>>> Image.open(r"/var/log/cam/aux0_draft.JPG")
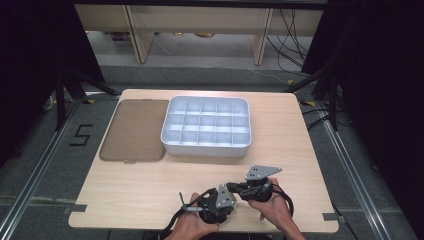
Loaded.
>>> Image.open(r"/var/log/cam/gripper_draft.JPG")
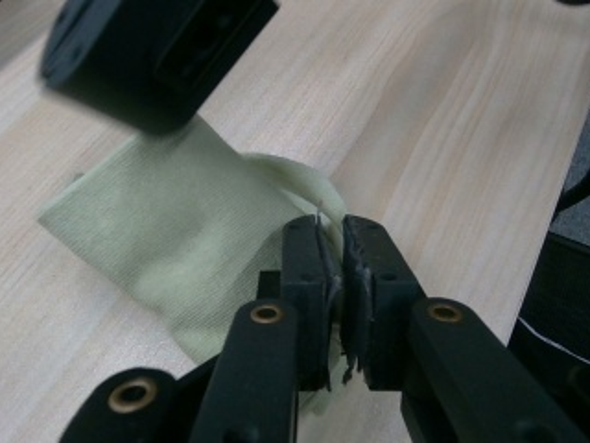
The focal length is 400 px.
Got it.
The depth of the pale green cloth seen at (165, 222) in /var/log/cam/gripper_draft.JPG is 0.094 metres.
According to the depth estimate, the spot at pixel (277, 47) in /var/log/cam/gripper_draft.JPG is 0.172 metres from the camera.
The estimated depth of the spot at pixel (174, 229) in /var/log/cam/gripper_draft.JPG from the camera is 0.095 metres.
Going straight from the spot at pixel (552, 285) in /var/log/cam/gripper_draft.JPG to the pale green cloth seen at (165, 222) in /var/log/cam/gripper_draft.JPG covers 0.312 metres.
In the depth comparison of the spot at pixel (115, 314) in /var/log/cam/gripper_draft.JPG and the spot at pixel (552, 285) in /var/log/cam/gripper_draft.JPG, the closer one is the spot at pixel (115, 314) in /var/log/cam/gripper_draft.JPG.
